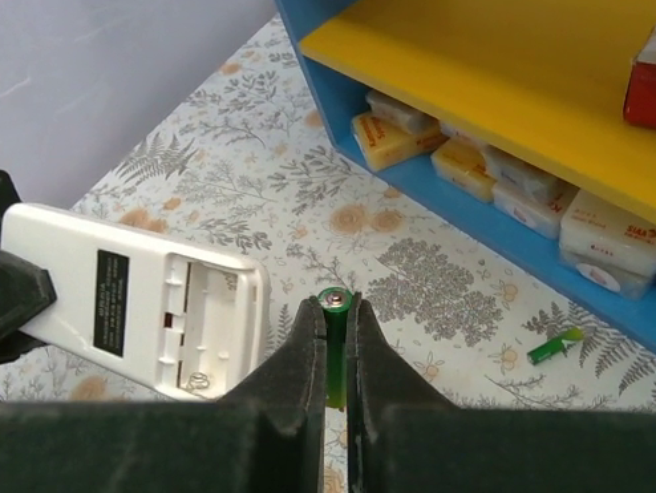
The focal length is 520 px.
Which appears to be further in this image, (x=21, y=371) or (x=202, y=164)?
(x=202, y=164)

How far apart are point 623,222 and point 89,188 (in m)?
0.675

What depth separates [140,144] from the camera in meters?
0.742

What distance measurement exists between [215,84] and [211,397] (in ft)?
2.238

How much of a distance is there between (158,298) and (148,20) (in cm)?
68.1

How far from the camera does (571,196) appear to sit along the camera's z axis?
0.415 metres

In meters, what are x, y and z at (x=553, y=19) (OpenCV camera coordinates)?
(0.175, -0.176, 0.397)

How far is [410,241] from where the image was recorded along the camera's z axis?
49.2cm

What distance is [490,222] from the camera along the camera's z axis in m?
0.462

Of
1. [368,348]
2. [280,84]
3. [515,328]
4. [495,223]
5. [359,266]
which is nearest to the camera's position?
[368,348]

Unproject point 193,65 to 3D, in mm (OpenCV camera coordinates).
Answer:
(-210, -282, 819)

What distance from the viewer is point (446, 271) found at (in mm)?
459

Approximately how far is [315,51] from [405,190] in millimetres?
159

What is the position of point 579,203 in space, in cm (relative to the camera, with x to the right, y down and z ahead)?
(18.6, -3.1, 37.8)

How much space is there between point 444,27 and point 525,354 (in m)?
0.276

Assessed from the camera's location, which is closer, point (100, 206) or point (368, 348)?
point (368, 348)

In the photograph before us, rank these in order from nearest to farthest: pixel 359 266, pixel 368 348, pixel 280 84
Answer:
pixel 368 348 < pixel 359 266 < pixel 280 84

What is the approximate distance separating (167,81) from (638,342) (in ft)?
2.314

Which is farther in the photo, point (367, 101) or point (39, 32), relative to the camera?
point (39, 32)

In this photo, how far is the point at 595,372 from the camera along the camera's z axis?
36.9 cm

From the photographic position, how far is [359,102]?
57.1cm

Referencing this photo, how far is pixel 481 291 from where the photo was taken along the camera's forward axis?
17.20 inches

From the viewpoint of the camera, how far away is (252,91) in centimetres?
73.8
